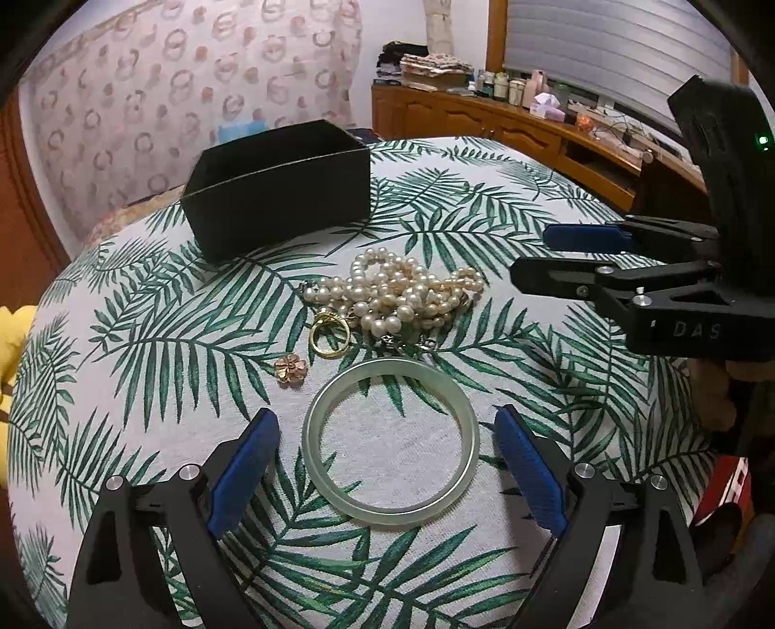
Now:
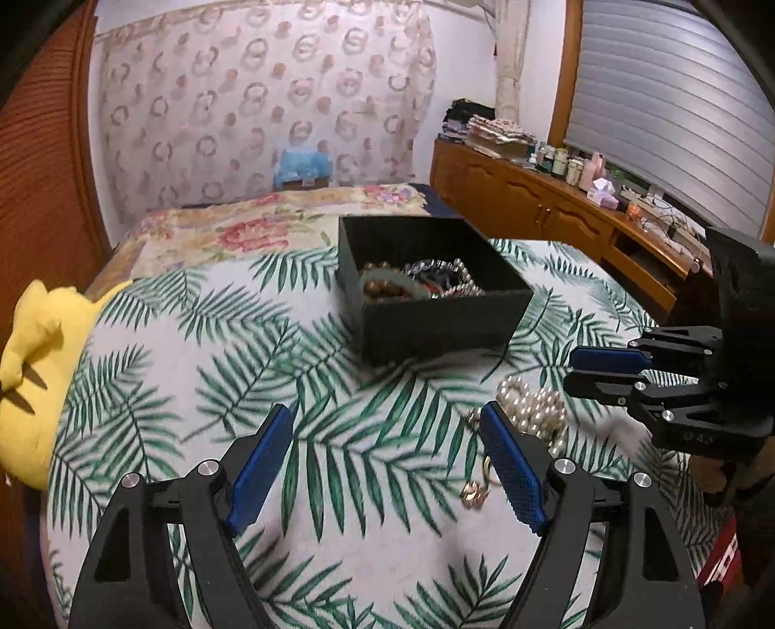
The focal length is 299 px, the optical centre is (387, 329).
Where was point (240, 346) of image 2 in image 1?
[124, 282]
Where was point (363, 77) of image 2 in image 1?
[286, 40]
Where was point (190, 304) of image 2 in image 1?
[98, 267]
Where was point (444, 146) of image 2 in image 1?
[381, 90]
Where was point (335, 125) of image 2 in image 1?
[267, 92]
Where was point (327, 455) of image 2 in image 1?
[163, 349]
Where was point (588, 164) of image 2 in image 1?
[529, 82]
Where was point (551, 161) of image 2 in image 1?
[491, 86]
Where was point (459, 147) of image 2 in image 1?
[395, 88]
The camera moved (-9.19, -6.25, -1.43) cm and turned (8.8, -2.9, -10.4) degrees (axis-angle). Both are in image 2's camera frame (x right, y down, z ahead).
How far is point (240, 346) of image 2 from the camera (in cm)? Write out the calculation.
Match in image 1: (124, 282)
Lens distortion: too large to triangulate
Estimated depth: about 20.9 cm
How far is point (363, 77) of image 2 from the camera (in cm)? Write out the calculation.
Match in image 1: (286, 40)
Lens distortion: too large to triangulate
Estimated depth: about 142.9 cm
